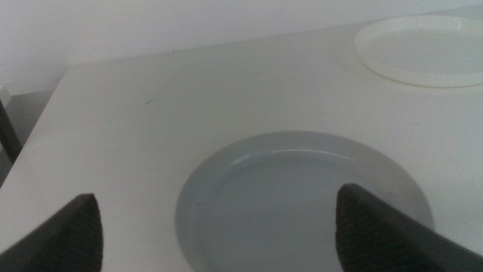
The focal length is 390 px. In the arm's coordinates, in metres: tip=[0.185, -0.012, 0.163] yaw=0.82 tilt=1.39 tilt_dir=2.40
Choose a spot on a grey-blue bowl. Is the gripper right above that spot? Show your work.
Grey-blue bowl: at (303, 204)
Spot straight below the gripper: below the picture
Gap right in the picture ≈ 0.061 m
Gap up in the picture ≈ 0.142 m
Picture right, in the arm's axes = (cos(yaw), sin(yaw)) = (cos(0.82), sin(0.82)) = (0.682, 0.731)
Picture up, in the arm's axes = (-sin(yaw), cos(yaw)) = (-0.731, 0.682)
Move = gap right × picture right + gap up × picture up = 0.061 × (0.682, 0.731) + 0.142 × (-0.731, 0.682) = (-0.062, 0.141) m
Target = tip + move = (0.185, -0.012) + (-0.062, 0.141) = (0.123, 0.129) m
Distance to move = √((-0.062)² + 0.141²) = 0.154 m
Lined up (within 0.02 m)? 0.154 ≥ 0.02, so no
